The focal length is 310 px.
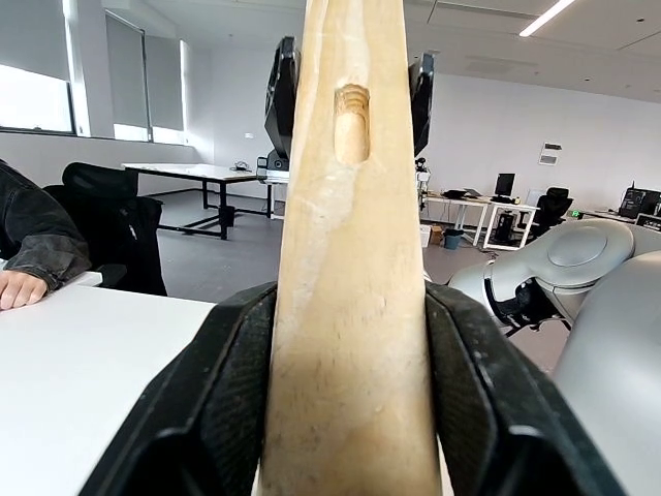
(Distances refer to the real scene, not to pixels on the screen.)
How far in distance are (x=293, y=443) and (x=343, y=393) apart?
1.5cm

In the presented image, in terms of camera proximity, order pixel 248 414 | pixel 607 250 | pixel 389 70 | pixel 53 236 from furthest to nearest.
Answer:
pixel 53 236 → pixel 607 250 → pixel 389 70 → pixel 248 414

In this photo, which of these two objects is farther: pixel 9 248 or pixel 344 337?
pixel 9 248

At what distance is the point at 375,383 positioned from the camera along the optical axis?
0.225ft

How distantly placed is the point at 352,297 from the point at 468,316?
2.6cm

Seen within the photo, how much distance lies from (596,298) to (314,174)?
27.7 cm

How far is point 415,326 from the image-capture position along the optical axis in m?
0.074

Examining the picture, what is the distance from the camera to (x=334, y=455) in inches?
2.55

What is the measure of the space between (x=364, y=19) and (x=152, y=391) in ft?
0.409

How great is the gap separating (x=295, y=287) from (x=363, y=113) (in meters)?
0.058

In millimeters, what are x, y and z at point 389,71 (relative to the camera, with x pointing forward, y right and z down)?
(99, 16, -62)

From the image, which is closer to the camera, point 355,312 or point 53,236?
point 355,312

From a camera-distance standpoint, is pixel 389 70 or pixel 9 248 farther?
pixel 9 248

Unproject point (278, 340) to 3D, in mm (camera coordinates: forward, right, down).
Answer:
(73, -14, 17)

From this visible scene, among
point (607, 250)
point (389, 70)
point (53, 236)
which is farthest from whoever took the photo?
point (53, 236)

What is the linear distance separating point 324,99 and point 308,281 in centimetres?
5.7

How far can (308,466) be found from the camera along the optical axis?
6.5 centimetres

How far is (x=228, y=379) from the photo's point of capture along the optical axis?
0.058 metres

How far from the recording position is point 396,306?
74 mm

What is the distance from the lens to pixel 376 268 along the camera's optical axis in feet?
0.253

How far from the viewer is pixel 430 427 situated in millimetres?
69

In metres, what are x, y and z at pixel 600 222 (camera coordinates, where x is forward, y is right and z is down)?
(0.281, 0.235, -0.040)

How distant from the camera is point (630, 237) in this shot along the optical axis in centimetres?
26.1
